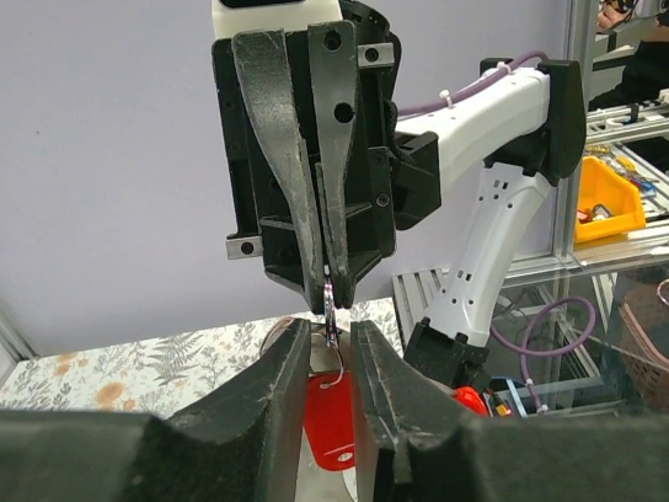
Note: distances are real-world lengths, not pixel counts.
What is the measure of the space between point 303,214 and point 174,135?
632 millimetres

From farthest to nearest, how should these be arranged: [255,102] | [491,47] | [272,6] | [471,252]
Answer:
[491,47] → [471,252] → [272,6] → [255,102]

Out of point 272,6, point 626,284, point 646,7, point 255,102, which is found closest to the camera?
point 255,102

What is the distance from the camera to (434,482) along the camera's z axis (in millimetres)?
44

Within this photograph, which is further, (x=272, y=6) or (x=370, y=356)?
(x=272, y=6)

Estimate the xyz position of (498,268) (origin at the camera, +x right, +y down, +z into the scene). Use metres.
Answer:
(0.174, 0.019, 0.506)

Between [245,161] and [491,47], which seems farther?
[491,47]

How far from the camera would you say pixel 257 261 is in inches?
33.22

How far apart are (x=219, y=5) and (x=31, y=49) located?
1.980 feet

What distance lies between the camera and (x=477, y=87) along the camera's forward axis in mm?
423

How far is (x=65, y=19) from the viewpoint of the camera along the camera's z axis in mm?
636

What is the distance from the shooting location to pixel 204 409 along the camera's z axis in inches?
3.03

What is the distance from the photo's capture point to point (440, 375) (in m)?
0.496

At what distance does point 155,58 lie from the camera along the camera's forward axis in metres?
0.665

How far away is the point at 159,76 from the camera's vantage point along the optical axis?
2.224 feet

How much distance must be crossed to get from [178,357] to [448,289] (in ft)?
1.624

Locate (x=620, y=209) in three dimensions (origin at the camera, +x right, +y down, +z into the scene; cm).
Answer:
(51.4, -7.4, 85.1)

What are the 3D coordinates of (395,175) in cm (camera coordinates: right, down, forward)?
(4.0, -4.9, 31.4)

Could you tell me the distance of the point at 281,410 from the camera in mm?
82

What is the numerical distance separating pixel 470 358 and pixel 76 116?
25.09 inches

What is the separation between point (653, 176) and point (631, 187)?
0.228m

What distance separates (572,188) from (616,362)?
0.923 ft

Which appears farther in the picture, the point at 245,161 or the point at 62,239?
the point at 62,239
